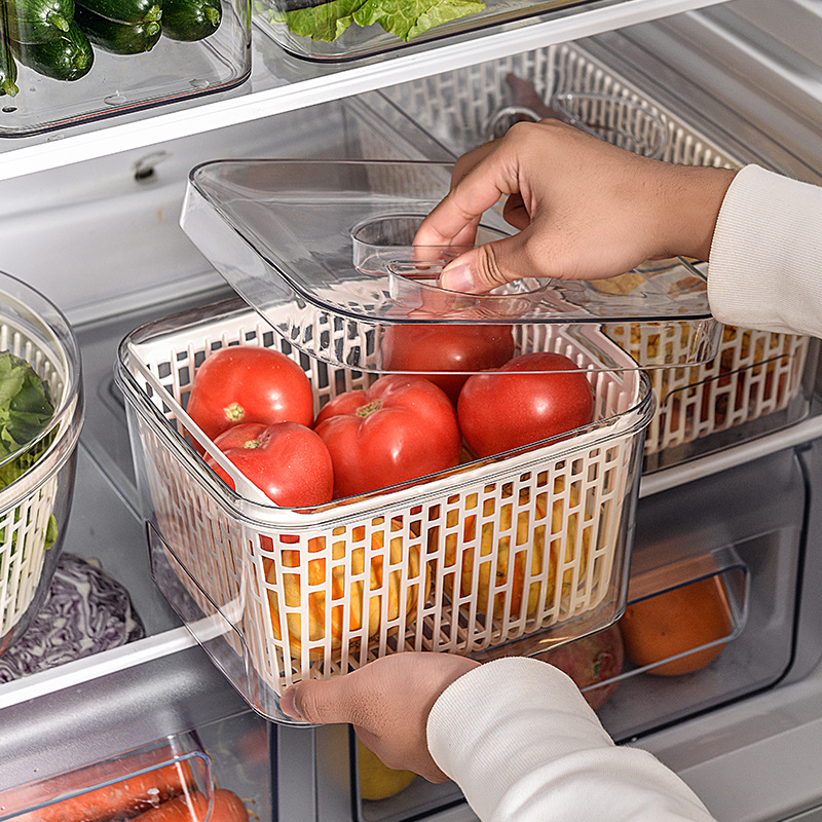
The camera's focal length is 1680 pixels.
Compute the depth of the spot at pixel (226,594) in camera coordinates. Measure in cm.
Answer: 93.7
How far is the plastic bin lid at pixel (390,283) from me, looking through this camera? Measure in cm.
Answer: 92.8
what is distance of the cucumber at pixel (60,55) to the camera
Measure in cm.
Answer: 83.4
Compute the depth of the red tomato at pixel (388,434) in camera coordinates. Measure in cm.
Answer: 94.8
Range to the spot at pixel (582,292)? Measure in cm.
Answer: 93.7
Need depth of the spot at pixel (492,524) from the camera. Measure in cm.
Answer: 94.0
